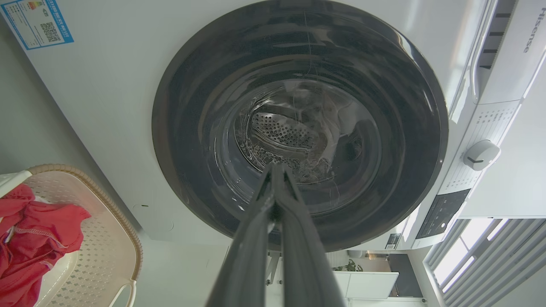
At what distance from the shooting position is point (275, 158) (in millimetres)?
459

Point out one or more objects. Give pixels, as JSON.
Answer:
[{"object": "laundry basket", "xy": [108, 239]}]
